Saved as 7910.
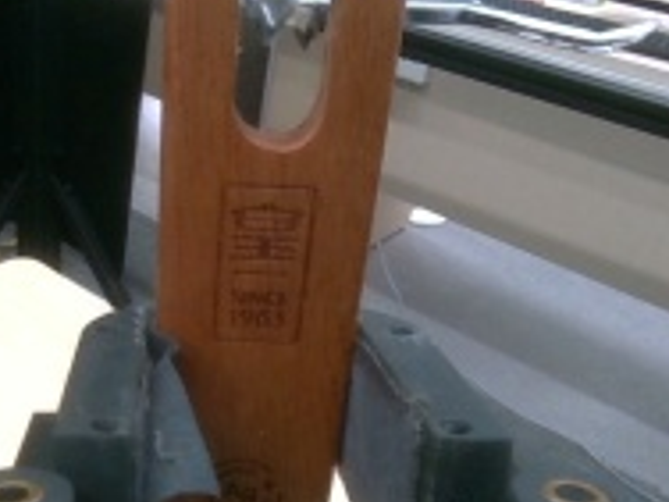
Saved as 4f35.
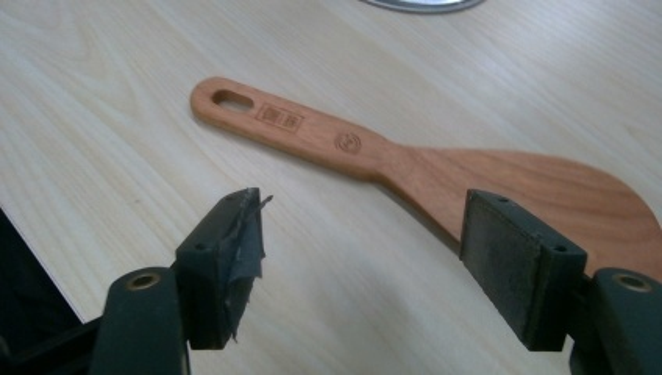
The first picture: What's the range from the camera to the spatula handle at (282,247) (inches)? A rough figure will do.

4

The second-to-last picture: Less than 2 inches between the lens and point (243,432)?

no

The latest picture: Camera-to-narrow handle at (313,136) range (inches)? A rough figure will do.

6

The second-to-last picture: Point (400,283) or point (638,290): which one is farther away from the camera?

point (400,283)

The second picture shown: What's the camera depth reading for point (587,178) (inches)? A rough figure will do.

6

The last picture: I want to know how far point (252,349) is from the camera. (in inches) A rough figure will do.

5

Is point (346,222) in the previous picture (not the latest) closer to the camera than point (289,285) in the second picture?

yes

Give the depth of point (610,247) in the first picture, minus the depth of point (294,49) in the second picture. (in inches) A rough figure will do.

49

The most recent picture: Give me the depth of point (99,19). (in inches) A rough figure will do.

7

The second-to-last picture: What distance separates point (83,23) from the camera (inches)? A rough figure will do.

52

